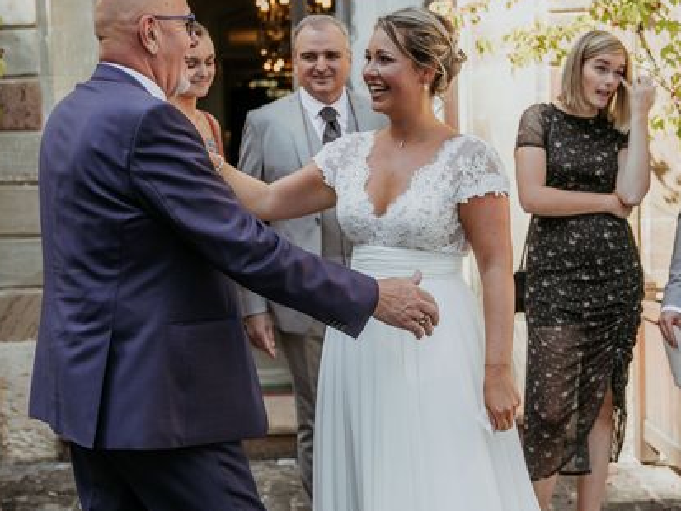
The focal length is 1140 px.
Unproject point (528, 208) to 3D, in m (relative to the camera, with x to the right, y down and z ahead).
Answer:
(0.80, -0.20, 4.84)

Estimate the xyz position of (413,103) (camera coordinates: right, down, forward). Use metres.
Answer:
(0.24, -0.50, 3.73)

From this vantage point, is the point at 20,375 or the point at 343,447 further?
the point at 20,375

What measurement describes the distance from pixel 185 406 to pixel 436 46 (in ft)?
4.70

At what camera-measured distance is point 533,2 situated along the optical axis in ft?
22.1

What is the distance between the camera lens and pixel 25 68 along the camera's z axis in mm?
6725

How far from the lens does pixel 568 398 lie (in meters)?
4.89

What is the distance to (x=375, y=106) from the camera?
146 inches

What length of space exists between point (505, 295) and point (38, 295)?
4.01 metres

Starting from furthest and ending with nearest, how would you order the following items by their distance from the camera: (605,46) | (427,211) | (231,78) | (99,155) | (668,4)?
1. (231,78)
2. (668,4)
3. (605,46)
4. (427,211)
5. (99,155)

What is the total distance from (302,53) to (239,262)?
2227 millimetres

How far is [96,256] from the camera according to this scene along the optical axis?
301 centimetres

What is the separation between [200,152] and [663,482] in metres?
4.24

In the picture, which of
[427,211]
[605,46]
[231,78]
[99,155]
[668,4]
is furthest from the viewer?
[231,78]

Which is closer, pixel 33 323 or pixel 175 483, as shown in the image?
pixel 175 483

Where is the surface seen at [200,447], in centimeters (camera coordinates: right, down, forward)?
(-38, 52, 310)

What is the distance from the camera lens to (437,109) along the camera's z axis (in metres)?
6.43

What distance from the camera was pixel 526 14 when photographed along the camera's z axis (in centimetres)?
679

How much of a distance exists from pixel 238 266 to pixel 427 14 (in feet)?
3.92

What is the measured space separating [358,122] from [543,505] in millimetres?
1867

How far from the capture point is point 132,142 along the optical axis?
291cm

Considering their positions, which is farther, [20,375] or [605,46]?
[20,375]

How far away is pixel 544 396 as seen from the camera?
16.0 feet
